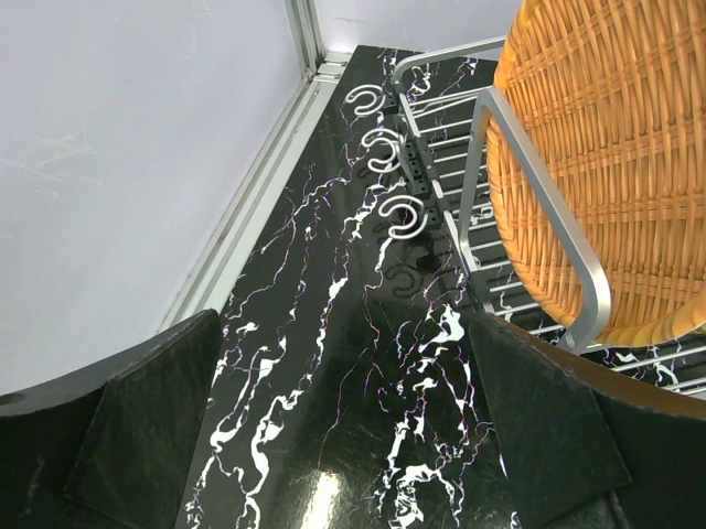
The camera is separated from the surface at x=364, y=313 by 44.4 centimeters.
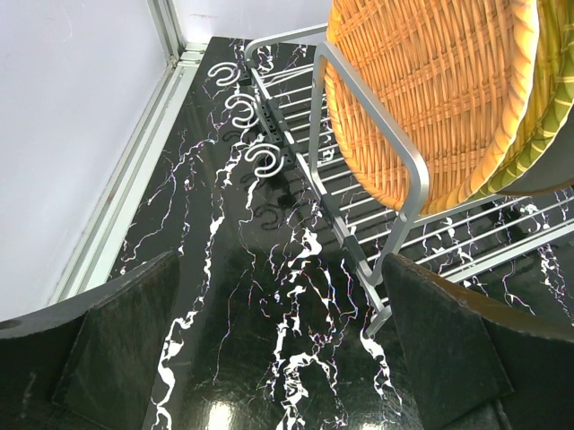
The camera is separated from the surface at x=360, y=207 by 46.6 centimeters.
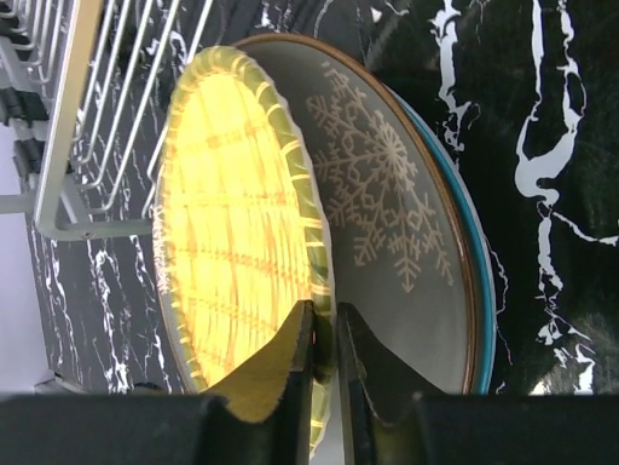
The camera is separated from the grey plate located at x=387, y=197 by 16.9 centimeters.
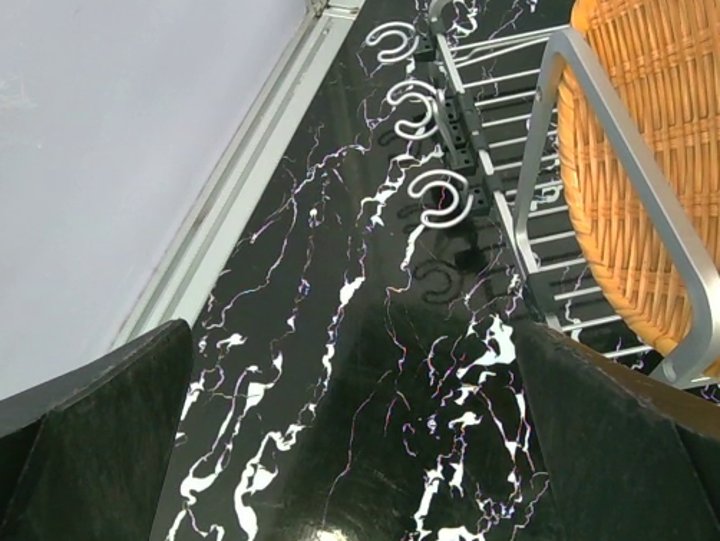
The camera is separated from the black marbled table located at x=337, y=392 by 41.8 centimeters.
